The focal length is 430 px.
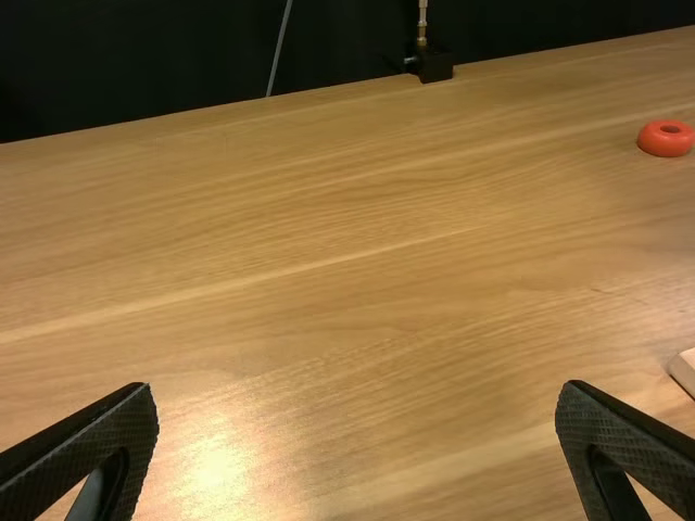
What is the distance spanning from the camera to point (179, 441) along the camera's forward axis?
0.731 feet

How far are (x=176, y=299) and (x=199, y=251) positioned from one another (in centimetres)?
5.2

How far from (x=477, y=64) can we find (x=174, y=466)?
24.18 inches

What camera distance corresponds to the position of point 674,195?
346 mm

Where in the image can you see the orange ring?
[652, 140]

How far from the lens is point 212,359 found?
0.854 ft

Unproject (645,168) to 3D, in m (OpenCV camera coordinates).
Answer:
(0.265, -0.081, 0.378)

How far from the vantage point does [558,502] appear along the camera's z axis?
188 mm

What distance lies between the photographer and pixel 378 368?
247 mm

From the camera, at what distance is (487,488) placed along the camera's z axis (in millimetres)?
194

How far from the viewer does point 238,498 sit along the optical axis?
0.200 metres

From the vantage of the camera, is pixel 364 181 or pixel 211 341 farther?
pixel 364 181

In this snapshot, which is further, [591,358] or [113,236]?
[113,236]

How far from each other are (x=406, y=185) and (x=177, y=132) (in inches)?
11.77

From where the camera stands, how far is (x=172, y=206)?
1.285ft

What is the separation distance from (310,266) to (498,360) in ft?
0.480

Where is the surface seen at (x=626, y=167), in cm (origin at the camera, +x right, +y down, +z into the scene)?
(25.0, -8.3, 38.2)

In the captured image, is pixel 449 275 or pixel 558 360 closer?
pixel 558 360
